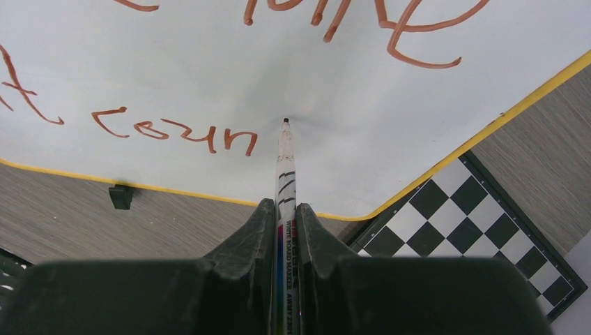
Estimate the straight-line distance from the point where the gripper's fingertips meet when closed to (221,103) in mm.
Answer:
71

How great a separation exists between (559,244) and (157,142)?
511 mm

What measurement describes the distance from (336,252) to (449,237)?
1.057 ft

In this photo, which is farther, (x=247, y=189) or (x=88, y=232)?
(x=88, y=232)

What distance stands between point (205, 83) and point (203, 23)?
3.6cm

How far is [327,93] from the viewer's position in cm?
15.9

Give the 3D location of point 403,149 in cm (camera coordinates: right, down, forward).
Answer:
(7.4, -1.4, 19.8)

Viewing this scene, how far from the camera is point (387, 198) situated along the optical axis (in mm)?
265

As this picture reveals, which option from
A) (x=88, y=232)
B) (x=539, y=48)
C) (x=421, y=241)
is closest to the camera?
(x=539, y=48)

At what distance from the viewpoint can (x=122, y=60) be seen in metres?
0.149

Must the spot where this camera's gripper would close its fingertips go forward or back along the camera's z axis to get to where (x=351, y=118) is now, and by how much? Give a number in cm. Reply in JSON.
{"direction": "forward", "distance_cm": 2.7}

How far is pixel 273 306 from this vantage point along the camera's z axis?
104 millimetres

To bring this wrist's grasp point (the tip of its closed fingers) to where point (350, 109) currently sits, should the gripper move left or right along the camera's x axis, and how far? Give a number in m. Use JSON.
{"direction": "right", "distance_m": 0.036}

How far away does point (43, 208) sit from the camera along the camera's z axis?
0.982 ft

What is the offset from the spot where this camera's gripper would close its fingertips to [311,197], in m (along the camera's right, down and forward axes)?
(0.021, 0.005, 0.125)

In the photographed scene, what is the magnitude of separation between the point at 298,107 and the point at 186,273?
0.146 meters

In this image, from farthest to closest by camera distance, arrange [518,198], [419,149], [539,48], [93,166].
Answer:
[518,198] > [93,166] > [419,149] > [539,48]

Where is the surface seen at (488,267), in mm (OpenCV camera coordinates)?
(22, 11, 33)

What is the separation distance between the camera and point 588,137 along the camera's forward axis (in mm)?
369

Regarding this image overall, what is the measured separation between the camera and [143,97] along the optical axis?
173 mm

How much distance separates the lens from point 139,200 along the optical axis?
311mm

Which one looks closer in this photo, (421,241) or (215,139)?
(215,139)

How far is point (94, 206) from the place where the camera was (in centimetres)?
30.6

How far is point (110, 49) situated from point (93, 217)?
229 millimetres

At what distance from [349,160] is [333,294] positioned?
0.179 metres

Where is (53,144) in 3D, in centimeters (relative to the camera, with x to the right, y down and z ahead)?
(-18.2, -2.0, 22.7)

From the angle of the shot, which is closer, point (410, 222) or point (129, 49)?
point (129, 49)
